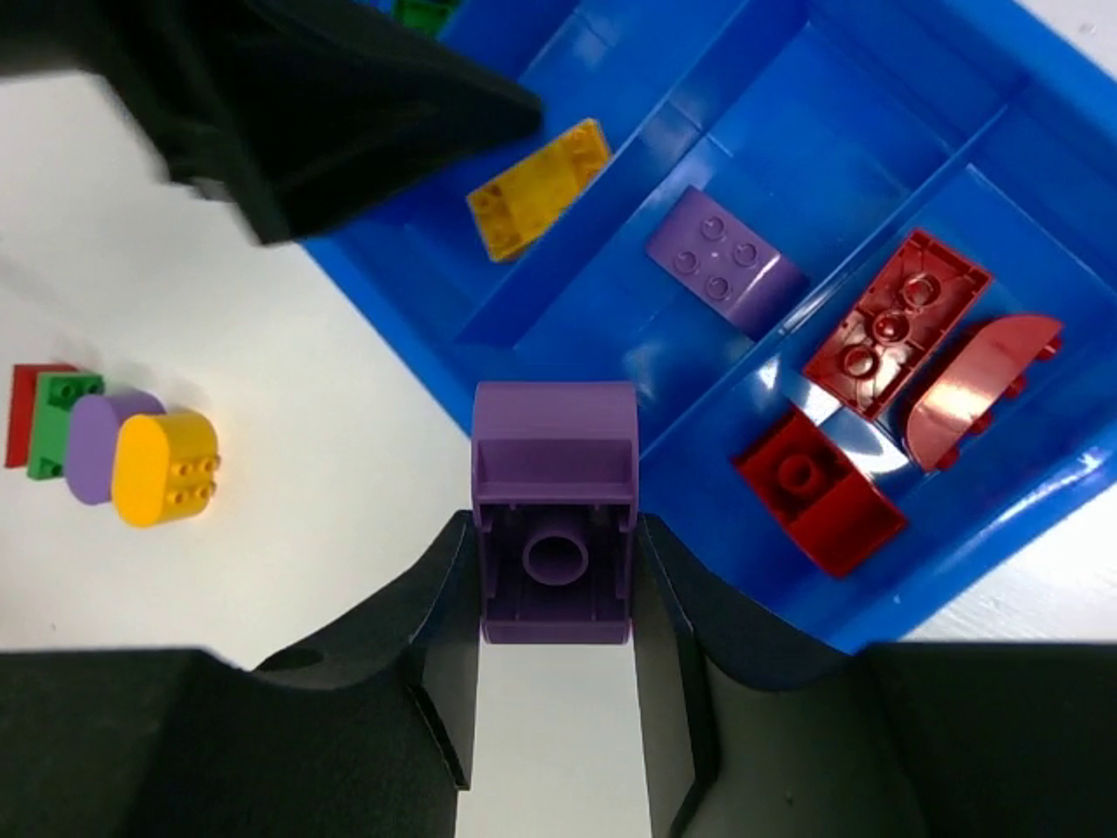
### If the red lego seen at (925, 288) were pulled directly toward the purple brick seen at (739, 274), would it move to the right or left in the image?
Left.

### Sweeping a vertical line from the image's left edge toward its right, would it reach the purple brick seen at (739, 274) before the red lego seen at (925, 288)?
Yes.

